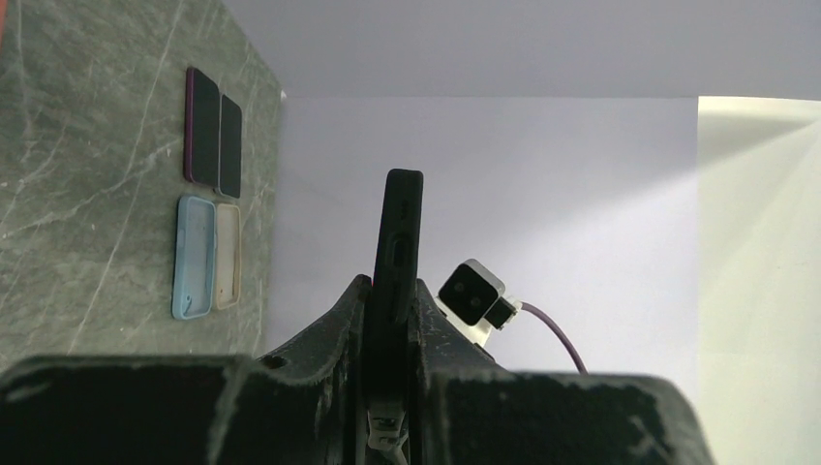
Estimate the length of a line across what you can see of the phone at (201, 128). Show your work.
Physical size ≈ 14.5 cm
Edges: (201, 183), (203, 73)
Size in the image = √((203 − 201)² + (183 − 73)²) = 110 px
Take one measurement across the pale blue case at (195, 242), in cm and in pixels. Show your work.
Physical size ≈ 15.4 cm
Edges: (191, 317), (198, 198)
Size in the image = √((198 − 191)² + (317 − 198)²) = 119 px
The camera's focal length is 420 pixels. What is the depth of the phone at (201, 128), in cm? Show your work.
Distance = focal length × physical size / size in the image = 420 × 14.5 / 110 = 55.4 cm
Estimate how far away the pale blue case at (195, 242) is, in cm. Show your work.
Distance = focal length × physical size / size in the image = 420 × 15.4 / 119 = 54.4 cm
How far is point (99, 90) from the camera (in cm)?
38.2
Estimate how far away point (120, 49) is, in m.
0.408
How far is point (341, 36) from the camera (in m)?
0.691
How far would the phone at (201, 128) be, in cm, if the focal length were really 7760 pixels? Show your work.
Distance = focal length × physical size / size in the image = 7760 × 14.5 / 110 = 1022.9 cm
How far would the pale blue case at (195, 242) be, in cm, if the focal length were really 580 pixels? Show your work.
Distance = focal length × physical size / size in the image = 580 × 15.4 / 119 = 75.1 cm
